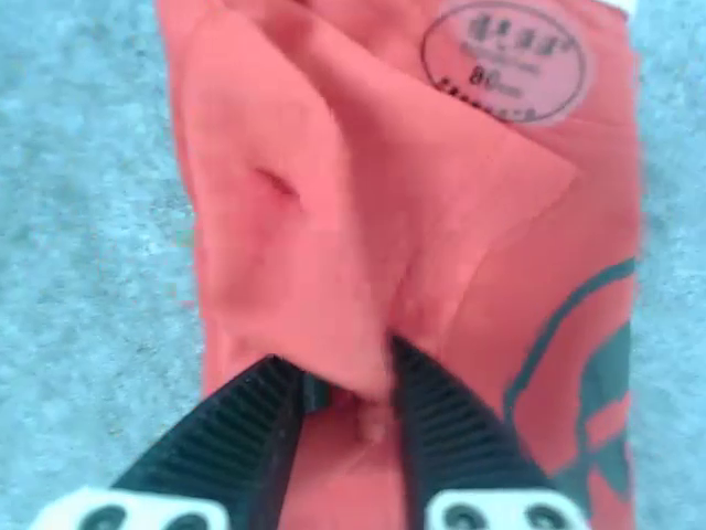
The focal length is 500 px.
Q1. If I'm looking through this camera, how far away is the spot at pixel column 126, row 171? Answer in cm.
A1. 12.3 cm

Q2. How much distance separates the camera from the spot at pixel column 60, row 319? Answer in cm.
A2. 13.3 cm

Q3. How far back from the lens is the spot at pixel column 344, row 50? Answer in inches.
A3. 4.4 in

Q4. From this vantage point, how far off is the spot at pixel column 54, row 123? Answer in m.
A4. 0.118 m

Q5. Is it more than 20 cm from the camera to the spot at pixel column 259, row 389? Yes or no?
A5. no

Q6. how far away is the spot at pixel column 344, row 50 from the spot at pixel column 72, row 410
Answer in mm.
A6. 123 mm

